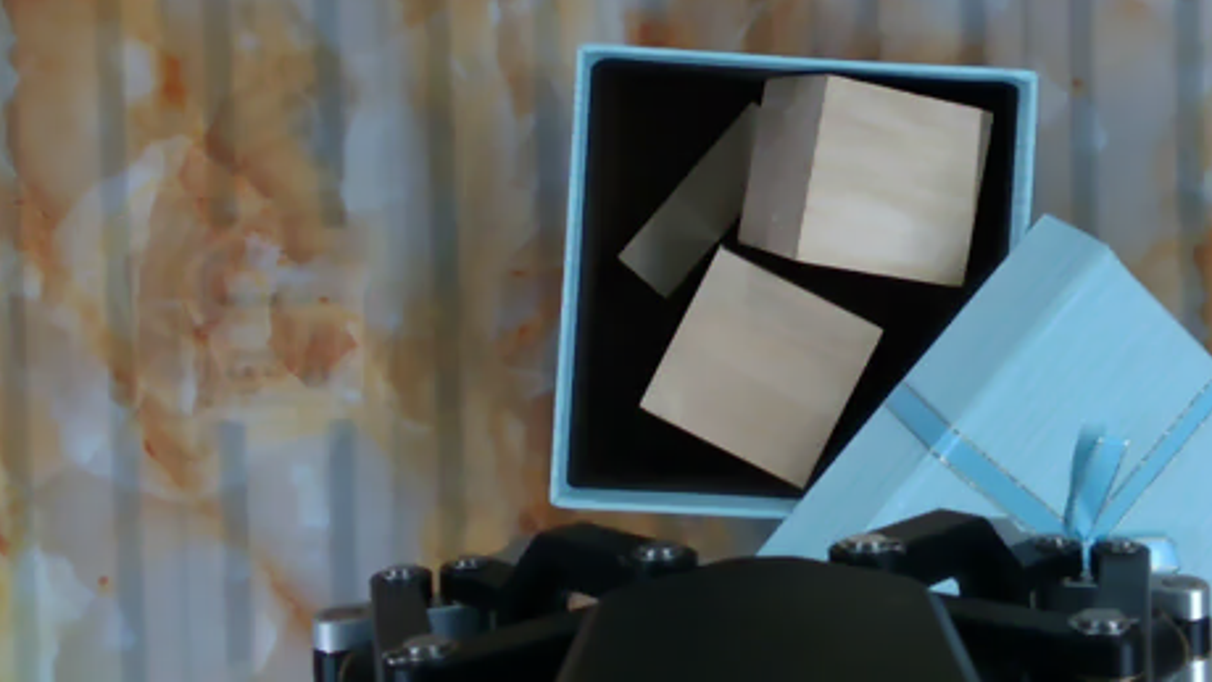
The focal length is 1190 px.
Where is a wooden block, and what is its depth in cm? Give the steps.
Pixel: (752, 383)
Endpoints: (681, 327), (841, 408)
Size in the image = √((841 − 681)² + (408 − 327)²) = 179 px
Real size ≈ 5.8 cm
Distance from the camera = focal length × real size ÷ size in the image = 1190 × 5.8 ÷ 179 = 38.6 cm
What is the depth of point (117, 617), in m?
0.442
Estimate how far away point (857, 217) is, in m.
0.375
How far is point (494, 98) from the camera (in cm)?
44.0
